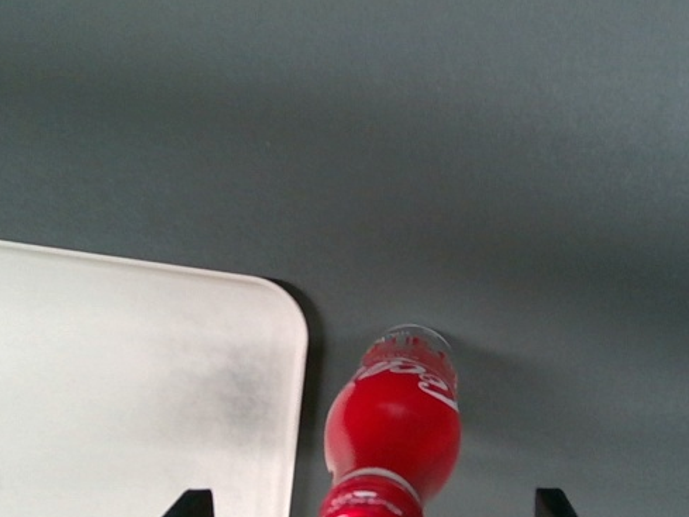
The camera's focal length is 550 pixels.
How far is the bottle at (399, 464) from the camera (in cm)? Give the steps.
Physical size ~ 4.1 cm
Endpoints: (326, 457), (451, 470)
Size in the image = sqrt((451 - 326)**2 + (470 - 457)**2) = 126 px
Distance from the camera = focal length * physical size / size in the image = 550 * 4.1 / 126 = 17.9 cm
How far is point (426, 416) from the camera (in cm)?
17.5
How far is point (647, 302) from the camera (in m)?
0.294
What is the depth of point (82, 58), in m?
0.287
